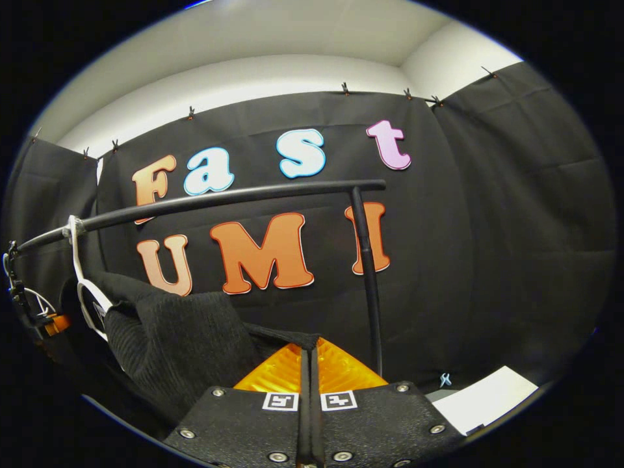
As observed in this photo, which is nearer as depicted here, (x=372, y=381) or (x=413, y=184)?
(x=372, y=381)

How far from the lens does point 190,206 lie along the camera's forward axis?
7.72 inches

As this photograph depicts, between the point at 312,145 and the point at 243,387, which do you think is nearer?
the point at 243,387

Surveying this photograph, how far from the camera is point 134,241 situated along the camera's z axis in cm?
78.4

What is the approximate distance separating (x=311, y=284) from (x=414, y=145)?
895 mm

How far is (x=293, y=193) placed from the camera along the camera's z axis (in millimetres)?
242

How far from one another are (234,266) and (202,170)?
0.52 meters

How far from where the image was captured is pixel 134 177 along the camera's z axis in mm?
773

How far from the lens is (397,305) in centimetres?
84.5

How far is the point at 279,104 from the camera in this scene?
83.2cm

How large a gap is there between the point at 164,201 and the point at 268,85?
115.3 cm

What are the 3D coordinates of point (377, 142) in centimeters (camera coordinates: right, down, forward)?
(30.8, -48.1, 84.1)

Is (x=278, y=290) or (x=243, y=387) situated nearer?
(x=243, y=387)

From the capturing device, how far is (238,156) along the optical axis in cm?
81.7

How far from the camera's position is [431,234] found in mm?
844

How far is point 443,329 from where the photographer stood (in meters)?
0.86

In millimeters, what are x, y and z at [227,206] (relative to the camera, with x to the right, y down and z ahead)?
(-347, -132, 800)

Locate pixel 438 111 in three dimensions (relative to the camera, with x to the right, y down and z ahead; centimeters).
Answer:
(76.3, -83.7, 84.7)

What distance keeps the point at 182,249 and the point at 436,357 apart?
5.084 feet

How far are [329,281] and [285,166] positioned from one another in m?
0.57

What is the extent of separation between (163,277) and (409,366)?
4.743 feet
